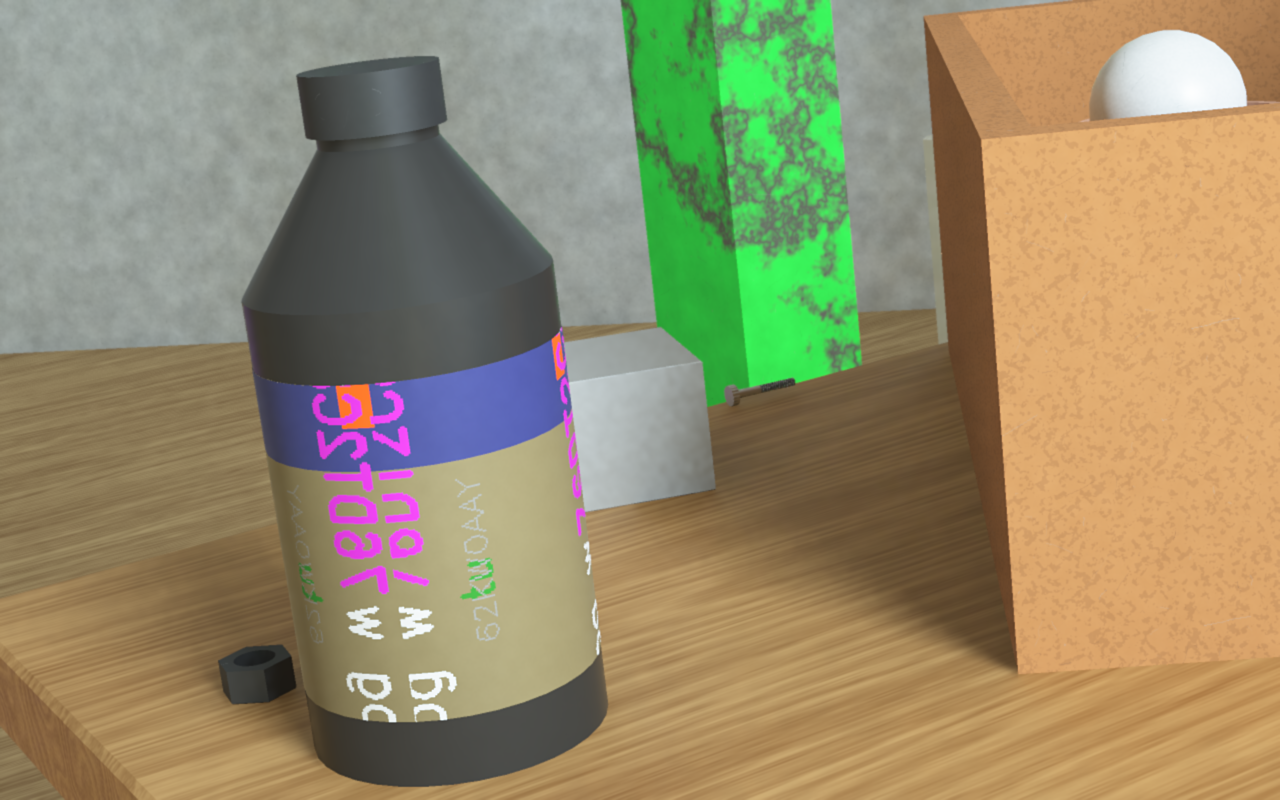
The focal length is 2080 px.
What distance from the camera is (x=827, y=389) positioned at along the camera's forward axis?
717mm

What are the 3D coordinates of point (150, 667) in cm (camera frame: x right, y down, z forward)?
(-12.4, 6.8, 52.8)

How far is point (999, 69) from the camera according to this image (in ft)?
2.335

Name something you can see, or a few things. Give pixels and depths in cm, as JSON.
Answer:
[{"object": "nut", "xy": [257, 674], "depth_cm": 49.4}, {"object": "bolt", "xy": [736, 395], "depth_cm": 70.6}]

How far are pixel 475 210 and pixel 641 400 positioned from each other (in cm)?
18.6

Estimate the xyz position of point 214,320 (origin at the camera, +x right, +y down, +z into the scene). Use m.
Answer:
(-0.922, -0.172, 4.498)

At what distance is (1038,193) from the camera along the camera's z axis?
1.424ft

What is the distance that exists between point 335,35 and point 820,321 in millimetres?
2514

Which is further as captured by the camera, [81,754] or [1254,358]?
[81,754]

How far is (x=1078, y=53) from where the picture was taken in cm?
70.8

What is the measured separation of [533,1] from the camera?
161.94 inches

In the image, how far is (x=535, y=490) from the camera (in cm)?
43.5

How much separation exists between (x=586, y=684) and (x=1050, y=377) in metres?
0.120

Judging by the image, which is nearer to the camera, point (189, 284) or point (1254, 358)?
point (1254, 358)

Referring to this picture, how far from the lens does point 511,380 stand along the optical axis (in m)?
0.427

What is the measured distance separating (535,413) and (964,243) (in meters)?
0.165

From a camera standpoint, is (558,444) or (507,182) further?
(507,182)

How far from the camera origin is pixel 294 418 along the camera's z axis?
42.7 cm
